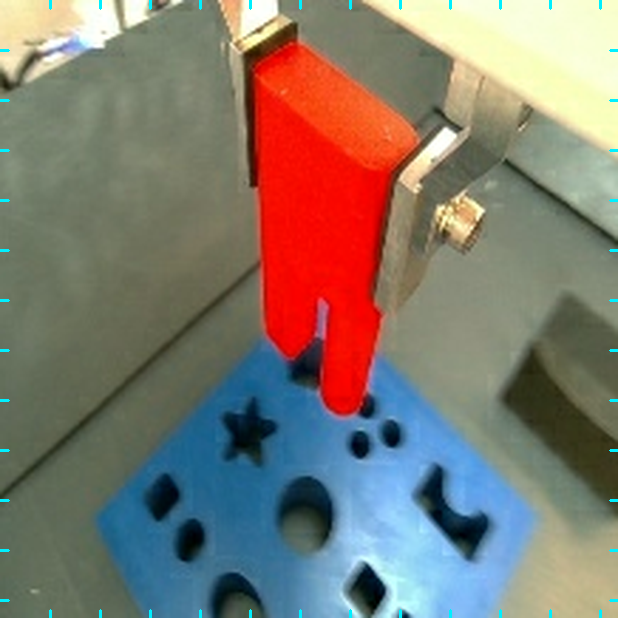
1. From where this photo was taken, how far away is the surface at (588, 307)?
47.8 cm
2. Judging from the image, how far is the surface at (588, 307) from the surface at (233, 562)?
41.2 cm
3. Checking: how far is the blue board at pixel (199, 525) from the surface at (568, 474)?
31.8 cm
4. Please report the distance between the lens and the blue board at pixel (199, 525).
32.5 cm
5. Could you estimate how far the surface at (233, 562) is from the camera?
30.5 cm
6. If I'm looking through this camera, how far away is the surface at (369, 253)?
13.3 cm
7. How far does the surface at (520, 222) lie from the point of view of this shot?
54.0 cm
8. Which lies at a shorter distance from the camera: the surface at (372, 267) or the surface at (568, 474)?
The surface at (372, 267)
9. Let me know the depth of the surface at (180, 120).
43.0 cm
